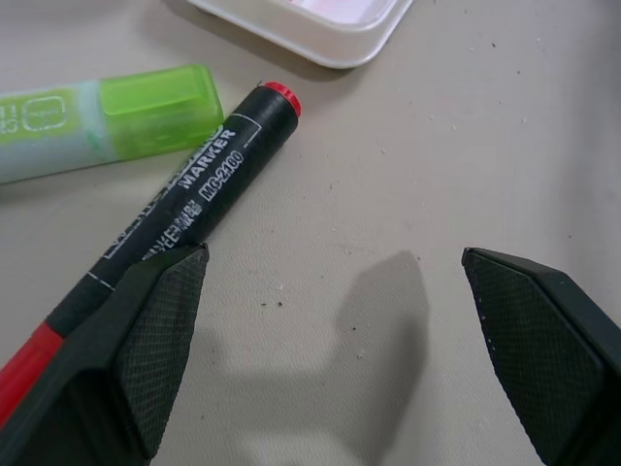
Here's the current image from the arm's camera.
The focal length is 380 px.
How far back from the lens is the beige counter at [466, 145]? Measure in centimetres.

13.3 centimetres or so.

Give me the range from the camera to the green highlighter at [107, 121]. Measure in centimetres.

Its depth is about 11.0 centimetres.

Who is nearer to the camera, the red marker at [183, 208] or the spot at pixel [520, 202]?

The red marker at [183, 208], I think.

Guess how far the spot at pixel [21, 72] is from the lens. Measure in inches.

5.0 inches from the camera.

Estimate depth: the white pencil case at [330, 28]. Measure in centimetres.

12.2 centimetres from the camera.

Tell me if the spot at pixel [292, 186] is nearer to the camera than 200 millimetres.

Yes.

